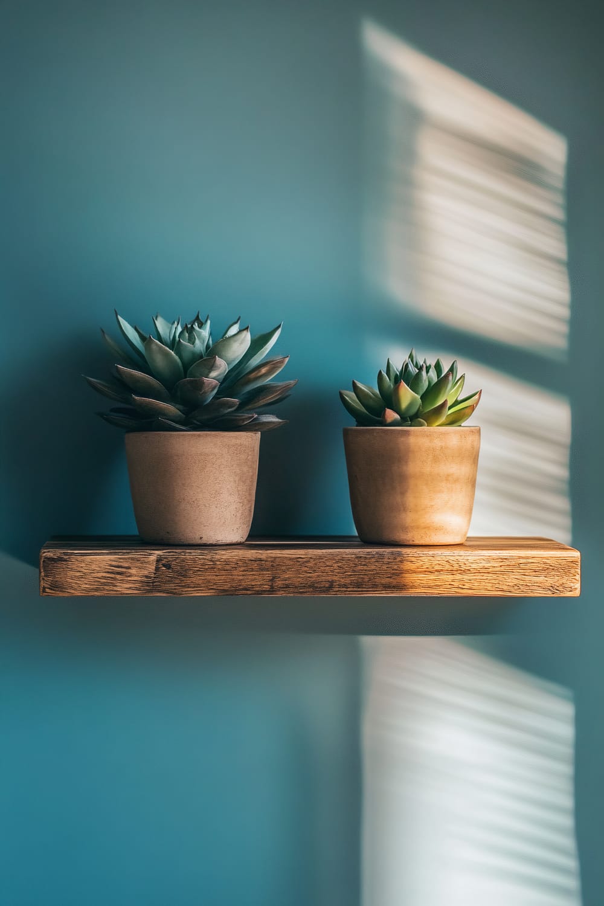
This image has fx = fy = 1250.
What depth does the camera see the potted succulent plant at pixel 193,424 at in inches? 37.7 inches.
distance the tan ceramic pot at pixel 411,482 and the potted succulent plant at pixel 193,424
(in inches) 6.8 inches.
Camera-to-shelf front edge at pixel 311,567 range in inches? 36.7 inches.
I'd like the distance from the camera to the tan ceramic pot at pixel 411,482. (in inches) 37.7 inches.
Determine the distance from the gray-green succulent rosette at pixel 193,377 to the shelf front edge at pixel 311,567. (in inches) 6.6 inches.
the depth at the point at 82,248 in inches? 41.5 inches.
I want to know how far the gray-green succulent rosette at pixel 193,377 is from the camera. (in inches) 36.9 inches.
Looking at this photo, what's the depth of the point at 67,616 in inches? 41.4 inches.
